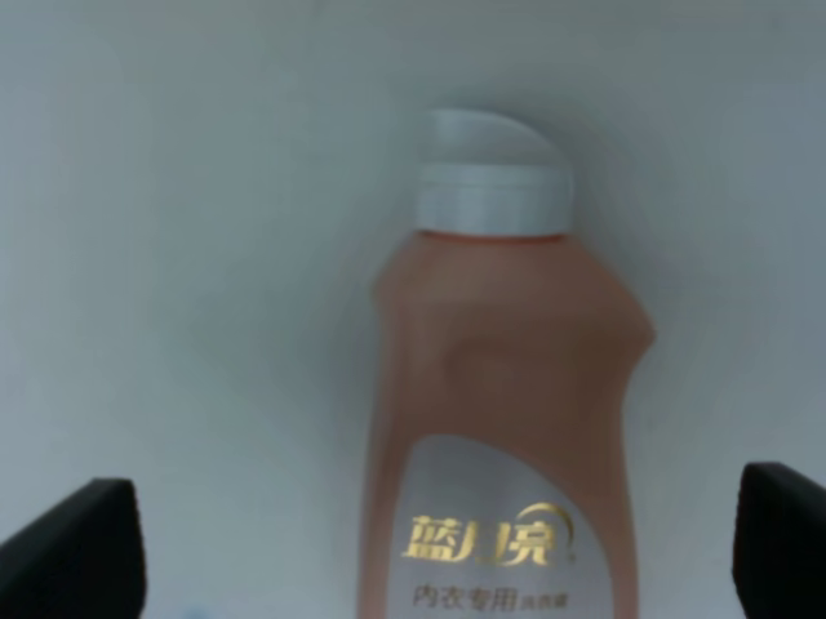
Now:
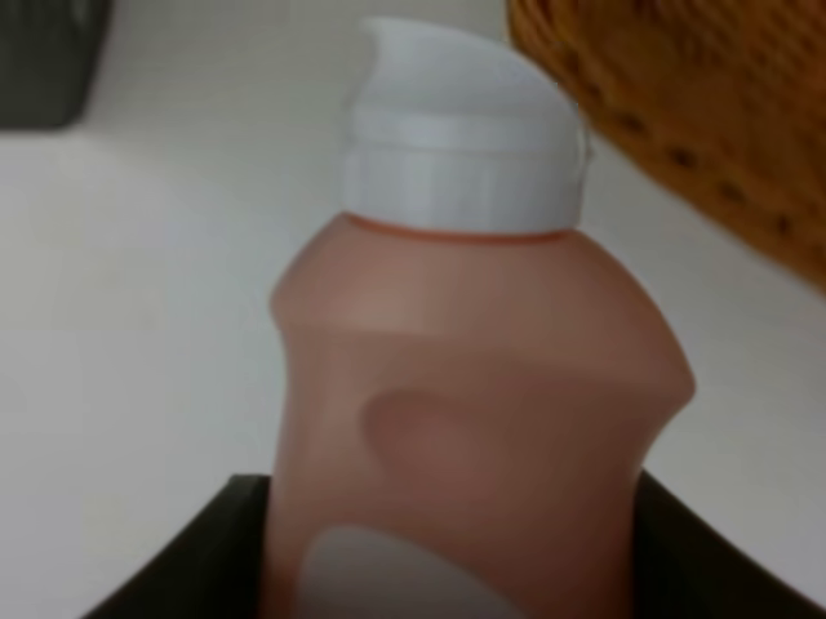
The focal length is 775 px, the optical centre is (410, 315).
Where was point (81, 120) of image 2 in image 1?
out of view
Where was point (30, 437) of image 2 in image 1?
out of view
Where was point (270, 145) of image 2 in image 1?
out of view
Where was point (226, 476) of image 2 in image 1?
out of view
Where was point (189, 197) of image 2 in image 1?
out of view
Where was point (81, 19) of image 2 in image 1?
out of view
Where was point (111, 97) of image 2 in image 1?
out of view
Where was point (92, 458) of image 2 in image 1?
out of view
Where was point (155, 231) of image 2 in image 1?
out of view
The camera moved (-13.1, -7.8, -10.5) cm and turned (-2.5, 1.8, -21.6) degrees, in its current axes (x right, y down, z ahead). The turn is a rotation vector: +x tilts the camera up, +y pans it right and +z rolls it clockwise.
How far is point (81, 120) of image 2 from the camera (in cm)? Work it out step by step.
Same point in image 1: out of view, so can't triangulate
Estimated depth ≈ 24.4 cm
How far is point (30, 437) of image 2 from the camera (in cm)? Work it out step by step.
Same point in image 1: out of view, so can't triangulate
Estimated depth ≈ 27.4 cm
